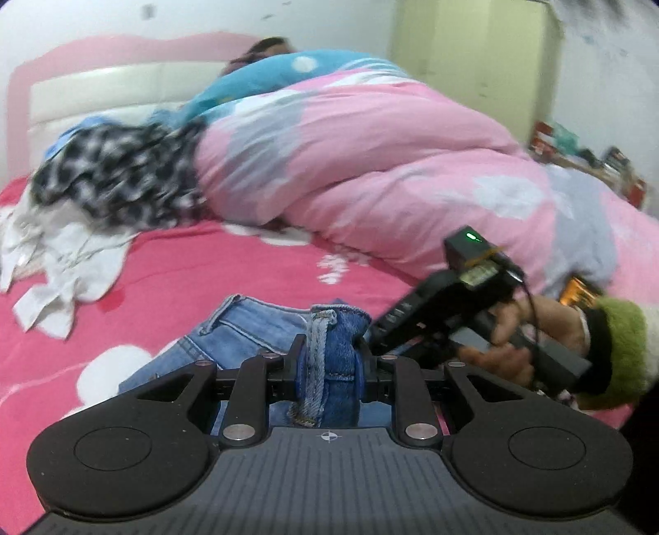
- Could you estimate how far the spot at 155,245 is from the camera? Give it in centimetres. Round it. Answer in JSON.
- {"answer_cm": 49}
- So how far is the spot at 260,9 from the spot at 323,109? Give it in centimetres. Round it. Answer in JSON.
- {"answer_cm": 126}
- Which is more close to camera, the spot at 277,484 or the spot at 323,109? Answer in JSON.
- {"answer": "spot at 277,484"}
